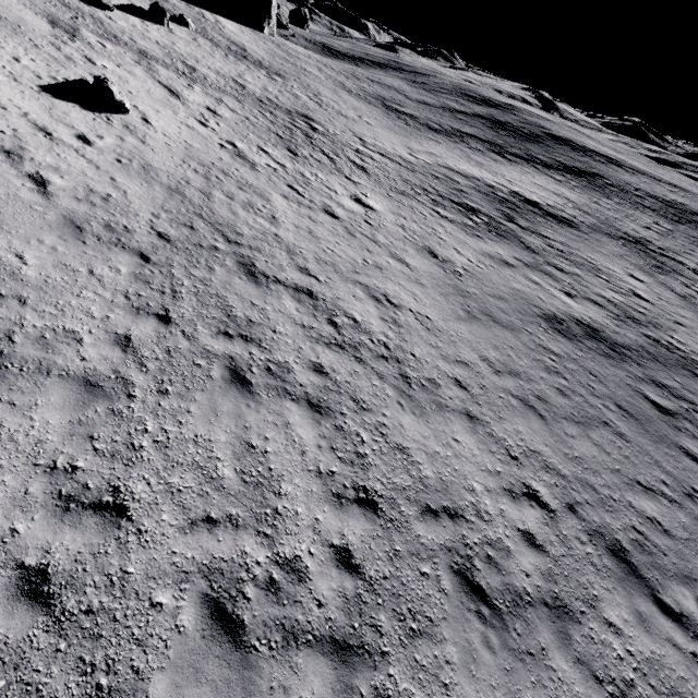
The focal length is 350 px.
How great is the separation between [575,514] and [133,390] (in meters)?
9.84

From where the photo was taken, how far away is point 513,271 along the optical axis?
17.6 m

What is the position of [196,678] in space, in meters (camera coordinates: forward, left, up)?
(4.26, 1.86, -4.02)

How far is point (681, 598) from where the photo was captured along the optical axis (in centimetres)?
739

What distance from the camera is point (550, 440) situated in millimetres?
9602

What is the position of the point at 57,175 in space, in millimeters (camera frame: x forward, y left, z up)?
(9641, 8059, 4805)

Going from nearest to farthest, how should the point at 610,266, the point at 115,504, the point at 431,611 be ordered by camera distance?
the point at 115,504, the point at 431,611, the point at 610,266

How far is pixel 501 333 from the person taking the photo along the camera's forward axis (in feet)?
42.3

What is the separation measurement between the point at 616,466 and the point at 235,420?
10230 mm

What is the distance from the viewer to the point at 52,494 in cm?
493

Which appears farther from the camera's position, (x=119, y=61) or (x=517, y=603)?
(x=119, y=61)

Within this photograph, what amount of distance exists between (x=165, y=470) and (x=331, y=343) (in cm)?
493

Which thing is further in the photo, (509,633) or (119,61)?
(119,61)

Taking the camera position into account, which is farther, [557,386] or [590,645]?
[557,386]

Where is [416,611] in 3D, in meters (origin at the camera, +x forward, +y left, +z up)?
(5.63, -1.08, -4.23)

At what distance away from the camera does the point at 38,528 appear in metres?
4.64

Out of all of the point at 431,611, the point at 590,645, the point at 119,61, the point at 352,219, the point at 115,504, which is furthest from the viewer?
the point at 119,61

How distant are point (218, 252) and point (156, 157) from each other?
577cm

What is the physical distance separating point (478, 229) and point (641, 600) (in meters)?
18.3

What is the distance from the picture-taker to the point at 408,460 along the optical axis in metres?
7.57

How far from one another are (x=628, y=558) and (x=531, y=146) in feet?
177

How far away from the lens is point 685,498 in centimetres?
956

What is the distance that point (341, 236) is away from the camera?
14102mm
